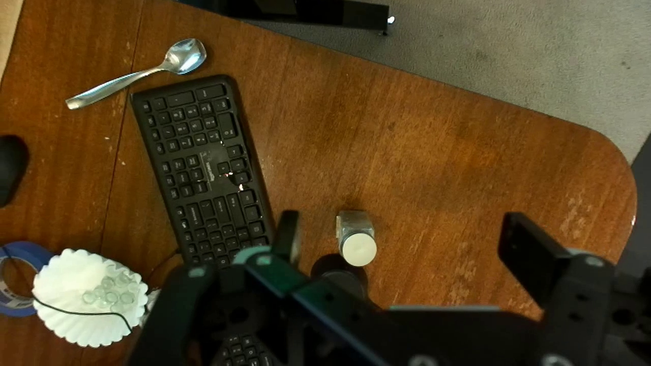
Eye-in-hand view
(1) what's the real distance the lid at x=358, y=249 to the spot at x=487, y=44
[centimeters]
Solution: 110.0 centimeters or so.
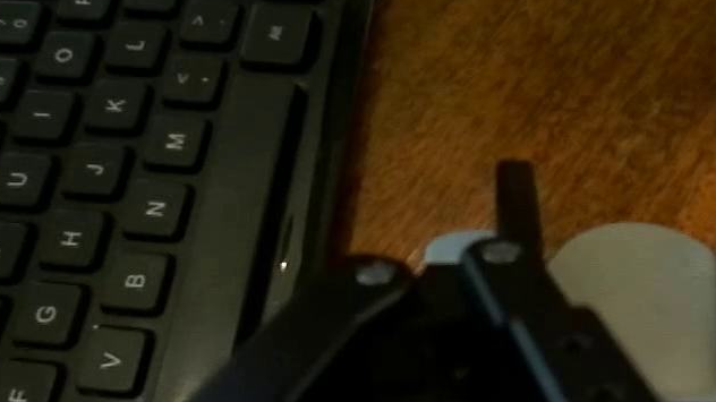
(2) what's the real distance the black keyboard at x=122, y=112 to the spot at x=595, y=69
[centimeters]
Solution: 13.0 centimeters or so.
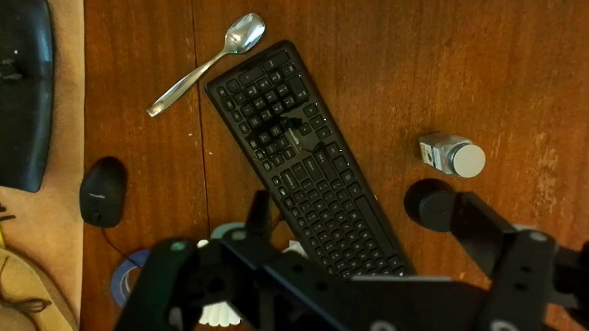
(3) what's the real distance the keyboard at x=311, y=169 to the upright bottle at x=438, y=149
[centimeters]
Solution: 17.5 centimeters or so.
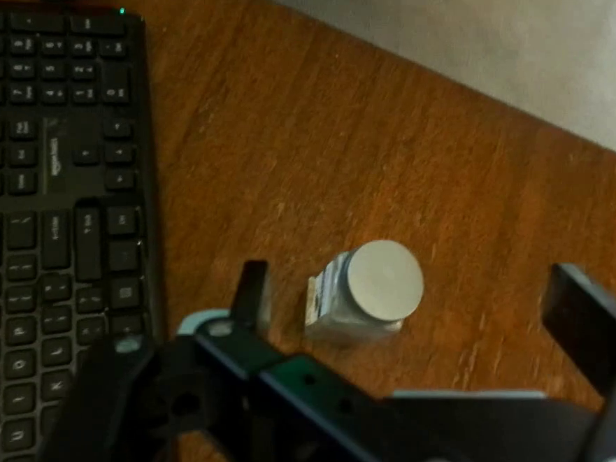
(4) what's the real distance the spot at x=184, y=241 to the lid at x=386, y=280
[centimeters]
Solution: 15.7 centimeters or so.
